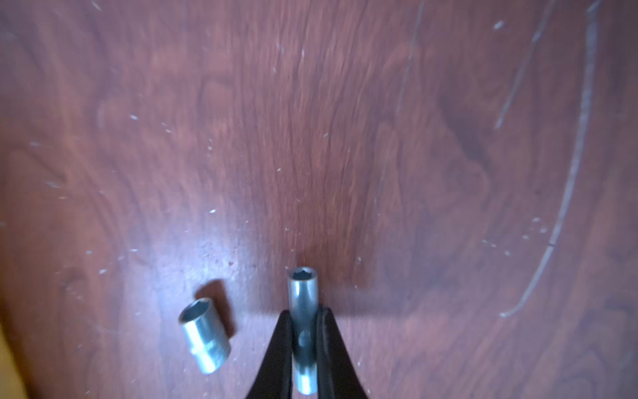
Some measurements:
the point at x=166, y=115 depth from viewpoint:
7.9 cm
the point at x=470, y=281 depth from viewpoint:
9.6 cm
the point at x=412, y=52 depth from viewpoint:
7.5 cm
the point at x=89, y=118 depth from viewpoint:
7.9 cm
the point at x=57, y=61 depth from viewpoint:
7.5 cm
